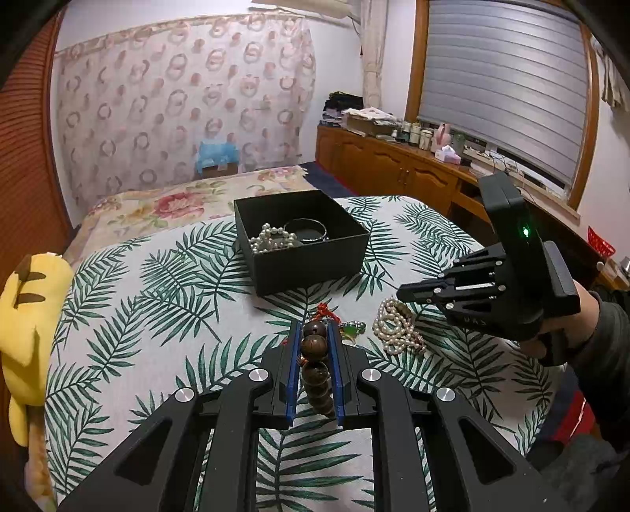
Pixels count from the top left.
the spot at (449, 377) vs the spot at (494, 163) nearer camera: the spot at (449, 377)
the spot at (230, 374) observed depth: 178 mm
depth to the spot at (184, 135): 1559 mm
